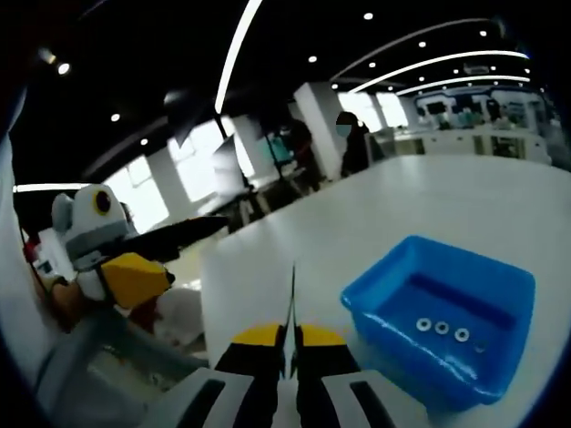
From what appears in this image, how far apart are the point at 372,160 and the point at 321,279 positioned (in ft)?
5.213

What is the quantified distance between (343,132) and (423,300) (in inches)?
67.24

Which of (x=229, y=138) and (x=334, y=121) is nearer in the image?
(x=229, y=138)

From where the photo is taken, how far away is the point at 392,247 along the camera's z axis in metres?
0.275

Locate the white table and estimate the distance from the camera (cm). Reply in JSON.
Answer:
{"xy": [431, 198], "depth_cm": 36.5}

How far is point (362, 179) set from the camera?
2.453ft

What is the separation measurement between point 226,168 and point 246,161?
325.7 cm

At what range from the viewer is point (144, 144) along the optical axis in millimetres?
2944

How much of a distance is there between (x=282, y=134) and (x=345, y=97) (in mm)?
3431

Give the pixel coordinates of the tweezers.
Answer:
(291, 302)

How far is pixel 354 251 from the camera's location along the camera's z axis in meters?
0.308

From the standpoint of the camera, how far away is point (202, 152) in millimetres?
3525

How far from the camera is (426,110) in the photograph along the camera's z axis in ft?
10.747

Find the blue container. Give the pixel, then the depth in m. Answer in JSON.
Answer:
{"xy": [440, 316], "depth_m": 0.125}

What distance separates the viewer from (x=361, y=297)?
165mm

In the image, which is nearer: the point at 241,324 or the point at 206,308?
the point at 241,324

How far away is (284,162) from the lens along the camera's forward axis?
1.893 m

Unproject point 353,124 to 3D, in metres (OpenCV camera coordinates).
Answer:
(0.600, -0.810, 1.512)

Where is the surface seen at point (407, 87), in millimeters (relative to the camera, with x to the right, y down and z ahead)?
(3670, -3982, 4076)

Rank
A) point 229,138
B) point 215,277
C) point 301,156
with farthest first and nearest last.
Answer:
point 301,156 → point 229,138 → point 215,277
